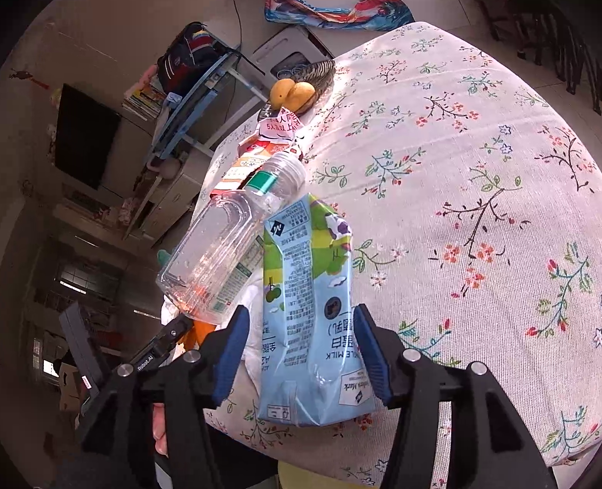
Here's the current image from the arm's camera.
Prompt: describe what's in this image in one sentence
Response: A gripper with blue-padded fingers is at a blue carton on a table with a floral cloth, next to a clear plastic bottle and other packaging, with a room with shelves and a dark screen in the background.

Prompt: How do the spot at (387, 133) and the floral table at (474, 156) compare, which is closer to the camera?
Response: The floral table at (474, 156)

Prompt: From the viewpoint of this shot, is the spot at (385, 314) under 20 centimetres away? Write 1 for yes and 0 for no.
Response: 1

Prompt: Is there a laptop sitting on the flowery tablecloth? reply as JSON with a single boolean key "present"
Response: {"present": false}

